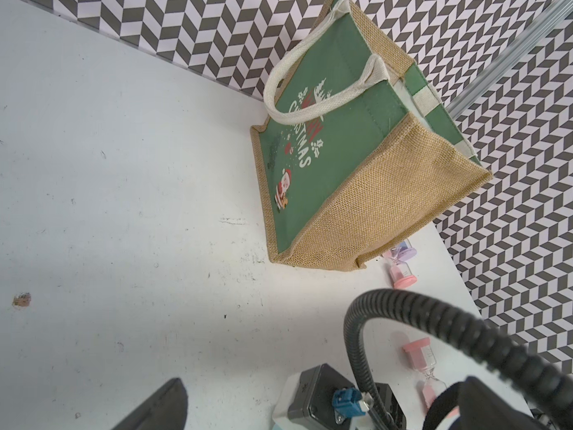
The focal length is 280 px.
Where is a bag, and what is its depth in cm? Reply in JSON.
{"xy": [365, 156], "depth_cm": 26.6}
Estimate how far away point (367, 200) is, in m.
0.309
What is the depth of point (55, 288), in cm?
22.7
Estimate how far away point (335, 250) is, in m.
0.368
